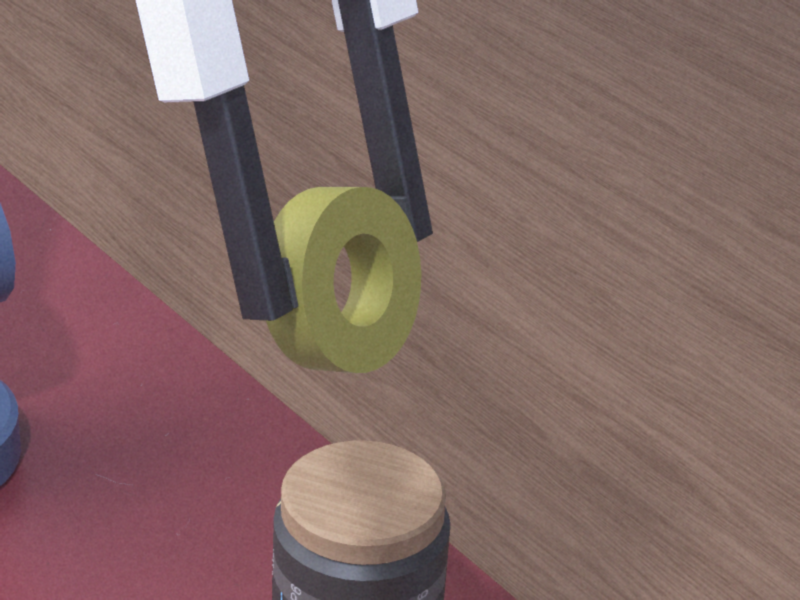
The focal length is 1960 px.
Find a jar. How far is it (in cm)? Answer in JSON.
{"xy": [360, 526], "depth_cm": 89.8}
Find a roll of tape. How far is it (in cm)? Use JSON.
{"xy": [374, 279], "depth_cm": 69.2}
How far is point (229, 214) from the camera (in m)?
0.637
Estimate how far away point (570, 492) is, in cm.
214.7
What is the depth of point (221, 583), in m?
1.054
